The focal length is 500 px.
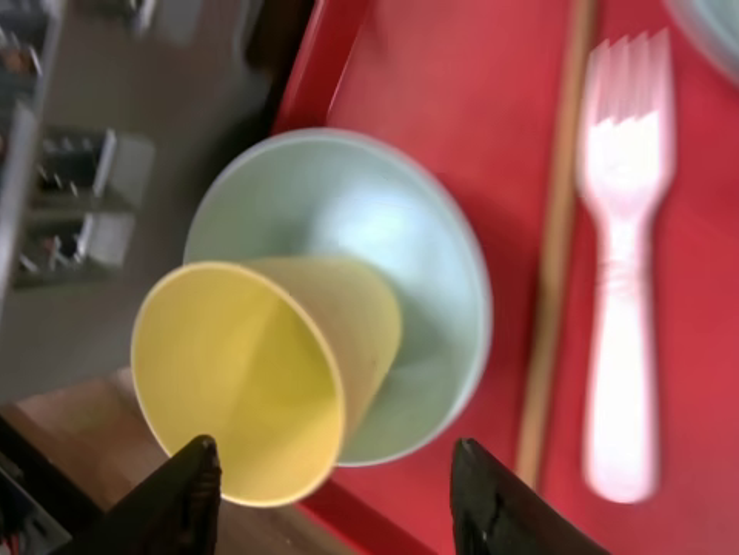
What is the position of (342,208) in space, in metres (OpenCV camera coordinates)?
(-0.012, -0.029, 0.212)

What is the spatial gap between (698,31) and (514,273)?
95mm

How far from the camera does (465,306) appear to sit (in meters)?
0.193

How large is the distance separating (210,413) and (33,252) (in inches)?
3.39

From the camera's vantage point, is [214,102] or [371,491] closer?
[214,102]

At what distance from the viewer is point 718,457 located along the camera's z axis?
0.593ft

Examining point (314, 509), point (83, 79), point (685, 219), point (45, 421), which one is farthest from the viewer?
point (45, 421)

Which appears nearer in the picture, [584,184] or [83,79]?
[83,79]

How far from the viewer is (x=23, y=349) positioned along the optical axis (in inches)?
7.28

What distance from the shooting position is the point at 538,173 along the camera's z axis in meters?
0.186

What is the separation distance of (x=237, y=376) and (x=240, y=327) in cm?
1.8

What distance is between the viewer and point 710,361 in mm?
177

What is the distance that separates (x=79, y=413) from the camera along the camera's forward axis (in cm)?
31.0

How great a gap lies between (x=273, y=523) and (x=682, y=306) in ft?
0.705

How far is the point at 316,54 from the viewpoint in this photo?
0.199 meters

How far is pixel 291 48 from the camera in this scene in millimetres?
213

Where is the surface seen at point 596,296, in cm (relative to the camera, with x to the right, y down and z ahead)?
(8.1, 0.7, 18.6)

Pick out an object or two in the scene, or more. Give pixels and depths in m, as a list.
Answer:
- mint bowl [416, 245]: 0.202 m
- white fork [624, 278]: 0.174 m
- yellow cup [262, 378]: 0.191 m
- chopstick [555, 264]: 0.185 m
